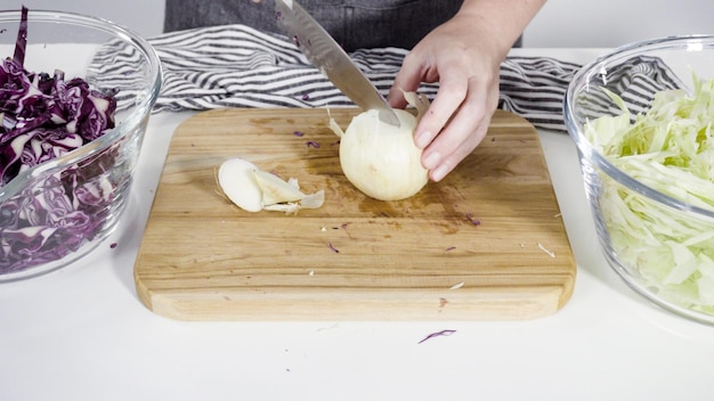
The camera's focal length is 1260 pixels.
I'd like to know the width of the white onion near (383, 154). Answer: about 8.4cm
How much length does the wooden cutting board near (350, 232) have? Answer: about 38.3cm
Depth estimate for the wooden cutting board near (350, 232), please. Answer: about 116.3cm
